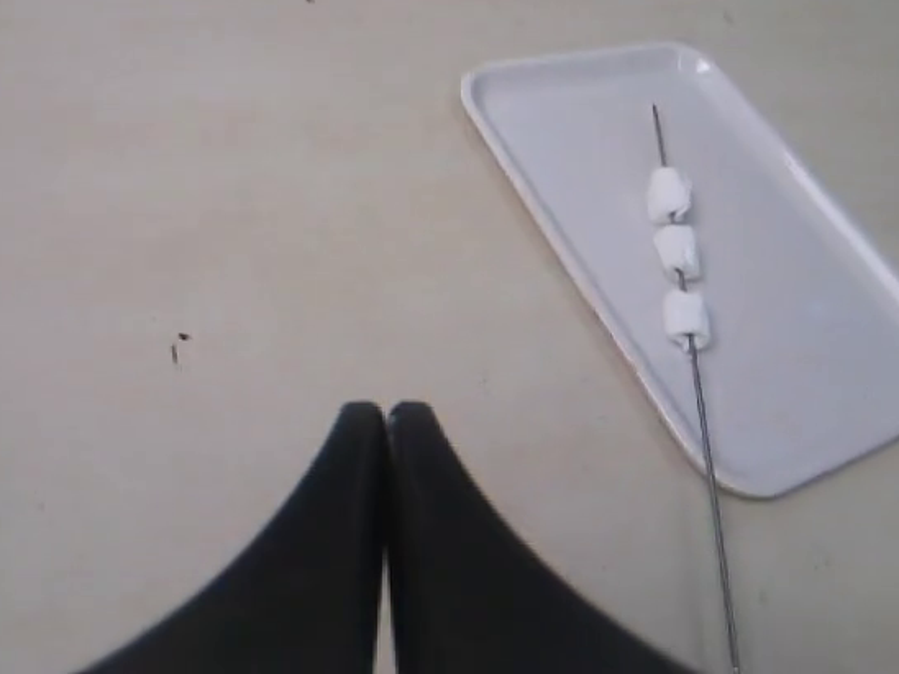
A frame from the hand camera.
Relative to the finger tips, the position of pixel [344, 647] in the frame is lower.
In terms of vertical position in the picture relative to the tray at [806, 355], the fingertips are further down.
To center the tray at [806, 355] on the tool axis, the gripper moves 8.2 inches right and 4.7 inches down.
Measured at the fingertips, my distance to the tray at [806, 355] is 13.8 inches.
